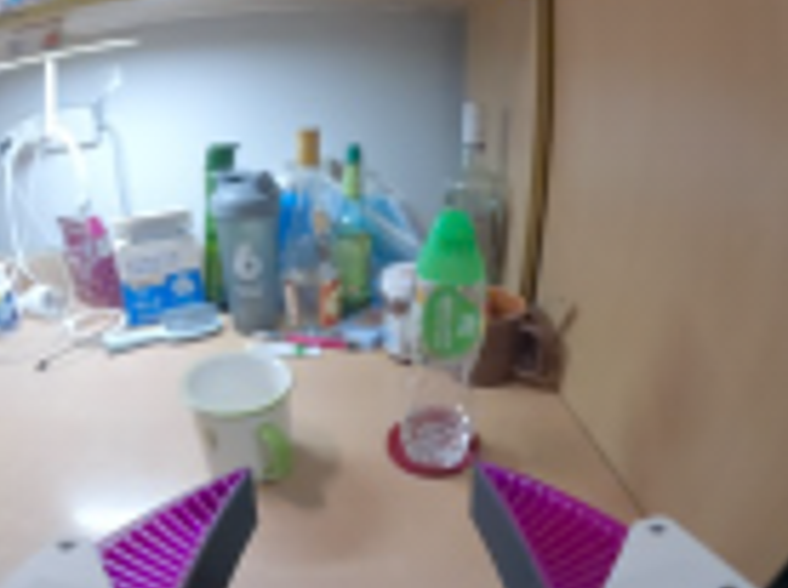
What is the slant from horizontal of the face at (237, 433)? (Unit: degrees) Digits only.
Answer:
89
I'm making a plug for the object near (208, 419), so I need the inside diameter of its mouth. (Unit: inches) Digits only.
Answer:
3
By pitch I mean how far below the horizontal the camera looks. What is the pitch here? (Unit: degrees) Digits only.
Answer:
24
